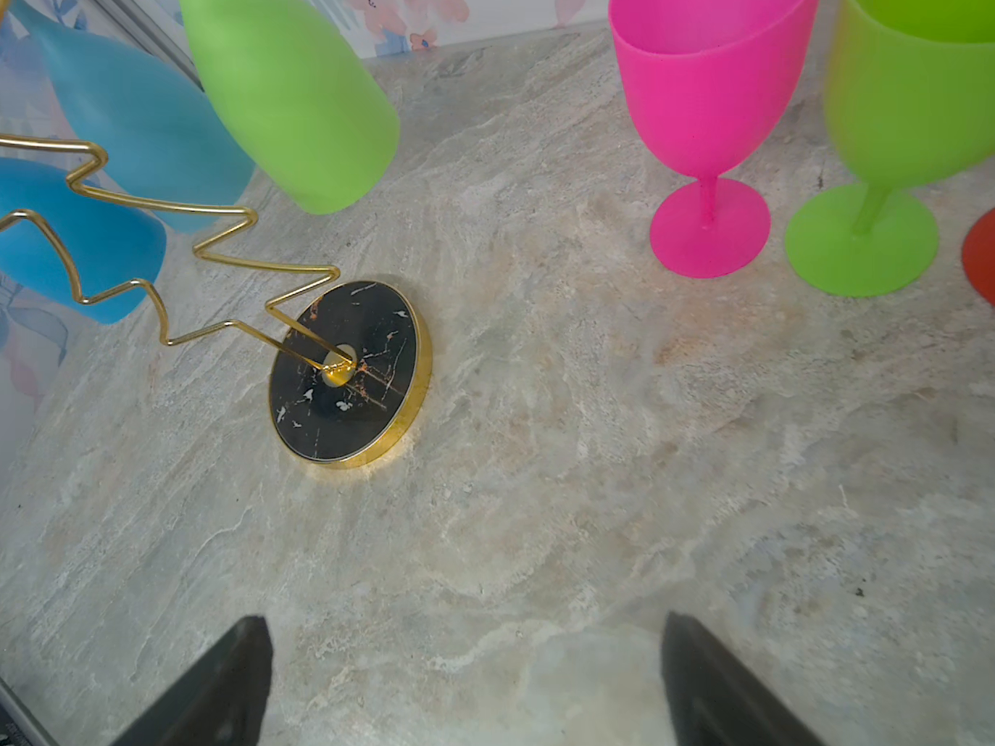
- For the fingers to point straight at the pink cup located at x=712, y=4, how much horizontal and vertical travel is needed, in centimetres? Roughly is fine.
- right 13 cm and up 13 cm
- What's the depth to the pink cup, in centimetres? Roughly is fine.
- roughly 24 cm
